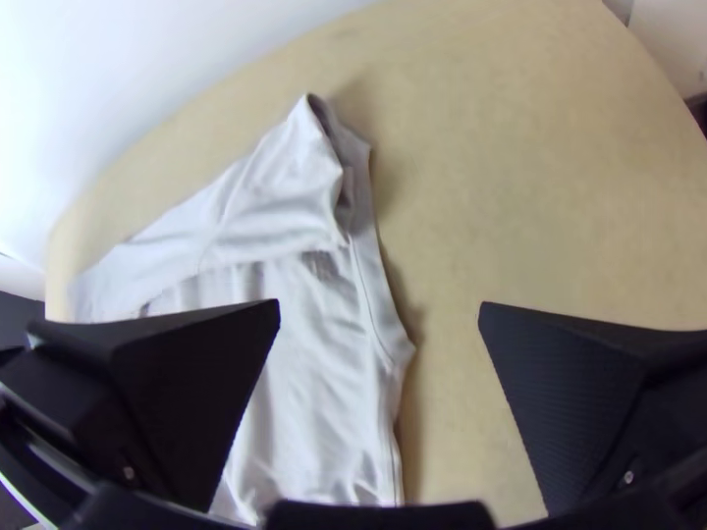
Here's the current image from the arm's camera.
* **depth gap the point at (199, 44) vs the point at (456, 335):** 13.0 cm.
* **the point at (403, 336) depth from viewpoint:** 24.4 cm.
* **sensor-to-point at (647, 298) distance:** 18.0 cm.
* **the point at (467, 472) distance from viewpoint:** 21.3 cm.
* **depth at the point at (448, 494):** 21.4 cm.
